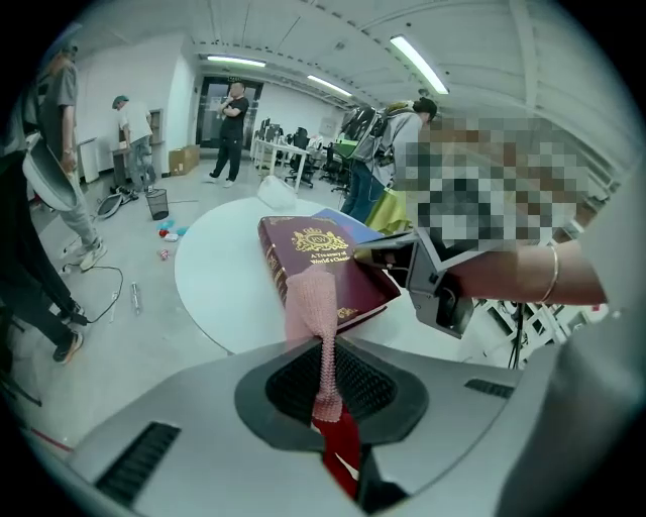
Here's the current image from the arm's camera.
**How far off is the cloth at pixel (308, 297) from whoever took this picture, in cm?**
11.6 cm or so.

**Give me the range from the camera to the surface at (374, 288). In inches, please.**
Its depth is about 7.9 in.

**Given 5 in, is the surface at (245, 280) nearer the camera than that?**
No.

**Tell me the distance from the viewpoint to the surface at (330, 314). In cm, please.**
11.1 cm, roughly.

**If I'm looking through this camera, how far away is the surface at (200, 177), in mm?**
It's 2148 mm away.

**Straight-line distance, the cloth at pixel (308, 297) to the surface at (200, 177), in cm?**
Just about 345.5 cm.

